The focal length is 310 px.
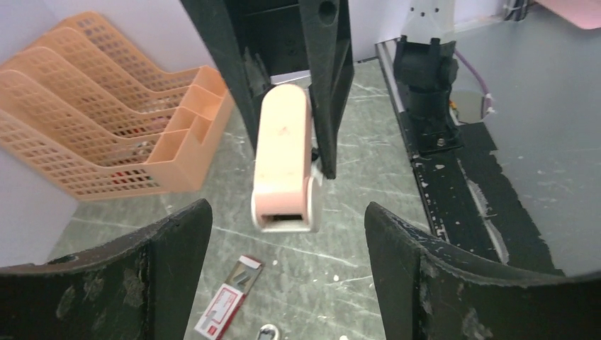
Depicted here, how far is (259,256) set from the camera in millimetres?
463

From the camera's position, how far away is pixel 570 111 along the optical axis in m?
0.47

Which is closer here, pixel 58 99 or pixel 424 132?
pixel 424 132

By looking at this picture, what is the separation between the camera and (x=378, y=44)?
75.2 cm

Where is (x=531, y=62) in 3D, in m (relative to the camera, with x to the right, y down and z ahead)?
(0.431, -0.203, 0.561)

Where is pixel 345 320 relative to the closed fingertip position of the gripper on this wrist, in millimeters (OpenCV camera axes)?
(62, 164, 223)

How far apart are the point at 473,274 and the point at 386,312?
0.179 feet

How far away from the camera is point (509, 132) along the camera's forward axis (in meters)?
0.48

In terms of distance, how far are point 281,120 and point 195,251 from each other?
67 mm

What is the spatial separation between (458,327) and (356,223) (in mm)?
396

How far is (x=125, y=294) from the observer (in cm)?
7.6

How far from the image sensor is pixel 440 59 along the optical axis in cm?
43.0

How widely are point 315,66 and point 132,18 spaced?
752 millimetres

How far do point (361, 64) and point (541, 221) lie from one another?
0.49 m

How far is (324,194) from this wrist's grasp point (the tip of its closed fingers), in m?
0.36

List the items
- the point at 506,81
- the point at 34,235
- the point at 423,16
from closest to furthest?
the point at 423,16 < the point at 506,81 < the point at 34,235

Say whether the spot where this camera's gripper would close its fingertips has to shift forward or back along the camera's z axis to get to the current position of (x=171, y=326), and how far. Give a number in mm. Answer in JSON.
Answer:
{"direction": "back", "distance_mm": 46}

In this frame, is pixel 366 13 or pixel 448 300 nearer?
pixel 448 300

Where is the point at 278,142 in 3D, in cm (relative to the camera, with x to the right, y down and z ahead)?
(-0.9, -1.3, 13.5)

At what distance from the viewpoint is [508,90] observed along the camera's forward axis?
533 mm

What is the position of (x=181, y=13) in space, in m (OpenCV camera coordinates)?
(-0.271, -0.364, 0.698)

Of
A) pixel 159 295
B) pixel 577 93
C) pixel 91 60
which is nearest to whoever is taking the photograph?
pixel 159 295

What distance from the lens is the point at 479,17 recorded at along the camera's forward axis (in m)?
0.70

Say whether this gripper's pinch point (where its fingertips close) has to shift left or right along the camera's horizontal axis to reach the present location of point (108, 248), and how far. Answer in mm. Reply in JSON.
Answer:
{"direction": "left", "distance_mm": 49}

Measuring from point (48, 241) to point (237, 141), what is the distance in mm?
428

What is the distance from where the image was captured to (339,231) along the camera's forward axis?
0.45m

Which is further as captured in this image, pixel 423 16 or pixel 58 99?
pixel 58 99
